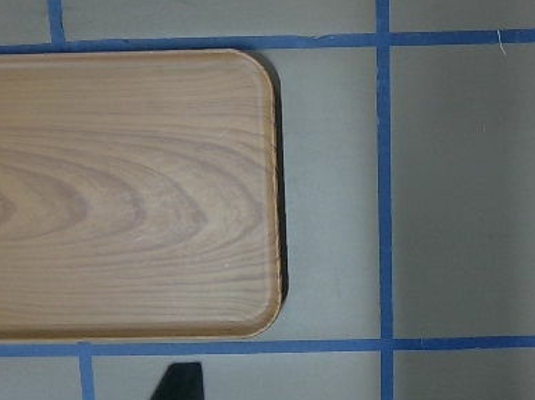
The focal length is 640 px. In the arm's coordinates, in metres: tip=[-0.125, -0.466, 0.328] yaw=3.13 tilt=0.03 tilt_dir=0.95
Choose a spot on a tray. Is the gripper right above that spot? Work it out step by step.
Tray: at (86, 195)
Where the gripper would land: (370, 162)
Gap right in the picture: about -0.221 m
Gap up in the picture: about -0.025 m
Picture right, in the arm's axes = (cos(yaw), sin(yaw)) = (cos(3.13), sin(3.13)) = (-1.000, 0.012)
Picture up, in the arm's axes = (-sin(yaw), cos(yaw)) = (-0.012, -1.000)
Move = gap right * picture right + gap up * picture up = -0.221 * (-1.000, 0.012) + (-0.025) * (-0.012, -1.000) = (0.221, 0.022) m
New position = tip + move = (-0.125, -0.466) + (0.221, 0.022) = (0.096, -0.444) m
Length of the move = sqrt(0.221^2 + 0.022^2) = 0.222 m
Lined up (within 0.02 m)? 0.222 >= 0.02, so no
